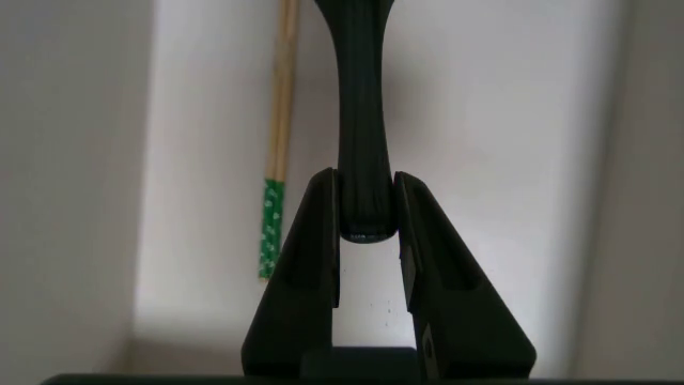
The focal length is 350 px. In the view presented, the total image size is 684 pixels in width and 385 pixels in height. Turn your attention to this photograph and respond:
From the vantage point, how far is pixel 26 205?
17.4 centimetres

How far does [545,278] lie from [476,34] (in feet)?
0.607

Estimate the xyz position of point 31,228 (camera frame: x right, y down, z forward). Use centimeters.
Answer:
(-15.9, 1.8, 17.8)

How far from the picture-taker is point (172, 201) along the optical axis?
26.3 cm

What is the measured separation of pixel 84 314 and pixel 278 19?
234 millimetres

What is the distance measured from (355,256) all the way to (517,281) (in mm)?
124

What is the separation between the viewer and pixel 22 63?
0.162m

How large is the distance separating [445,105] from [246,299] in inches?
8.27

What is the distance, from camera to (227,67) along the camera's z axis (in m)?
0.250

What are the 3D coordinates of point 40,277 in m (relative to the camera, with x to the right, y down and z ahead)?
(-0.163, 0.045, 0.187)

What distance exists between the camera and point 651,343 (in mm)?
189

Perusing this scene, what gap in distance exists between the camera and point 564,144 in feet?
0.823

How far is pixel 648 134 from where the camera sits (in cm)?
20.2

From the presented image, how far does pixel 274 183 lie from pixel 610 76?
24.4 cm

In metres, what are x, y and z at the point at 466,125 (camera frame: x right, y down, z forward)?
(0.091, -0.049, 0.252)

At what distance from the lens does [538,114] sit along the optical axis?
9.79 inches

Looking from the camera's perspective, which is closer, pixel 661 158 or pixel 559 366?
pixel 661 158

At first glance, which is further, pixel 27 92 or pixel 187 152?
pixel 187 152

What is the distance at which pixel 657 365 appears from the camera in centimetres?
18.4

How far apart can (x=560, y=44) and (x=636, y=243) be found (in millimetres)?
138
